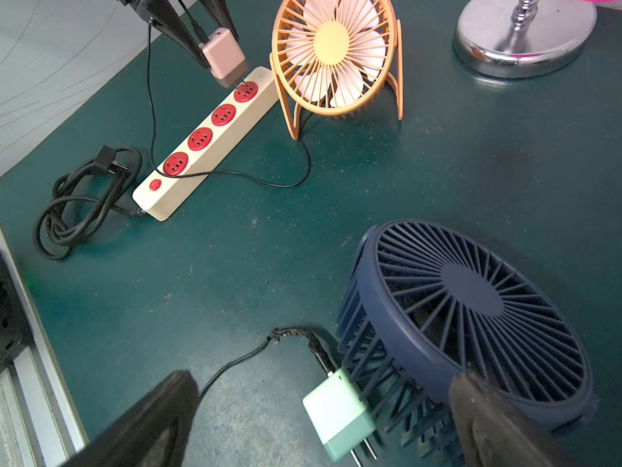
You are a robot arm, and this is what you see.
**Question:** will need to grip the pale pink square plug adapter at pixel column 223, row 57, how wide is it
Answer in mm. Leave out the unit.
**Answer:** 40

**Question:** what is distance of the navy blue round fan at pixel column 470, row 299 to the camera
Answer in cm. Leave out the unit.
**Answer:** 16.2

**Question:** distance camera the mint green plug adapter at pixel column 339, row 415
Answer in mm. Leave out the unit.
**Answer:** 204

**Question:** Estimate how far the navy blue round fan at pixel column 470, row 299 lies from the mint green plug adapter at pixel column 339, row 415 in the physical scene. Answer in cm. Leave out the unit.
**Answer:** 12.5

